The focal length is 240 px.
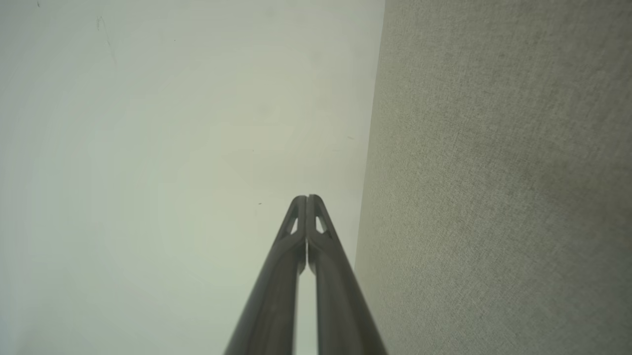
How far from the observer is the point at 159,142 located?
410 millimetres

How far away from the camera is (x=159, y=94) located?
1.257 ft

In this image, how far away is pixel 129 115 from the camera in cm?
39.1

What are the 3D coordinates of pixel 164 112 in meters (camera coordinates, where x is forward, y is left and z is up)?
(0.394, 0.253, 0.139)

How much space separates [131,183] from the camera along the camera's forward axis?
433 millimetres

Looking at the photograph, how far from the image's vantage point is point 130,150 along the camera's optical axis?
411 mm

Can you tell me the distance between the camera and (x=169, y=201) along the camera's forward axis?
0.452m

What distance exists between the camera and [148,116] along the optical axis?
39.3 cm

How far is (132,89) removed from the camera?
37.8 cm

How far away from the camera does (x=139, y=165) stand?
1.381 feet
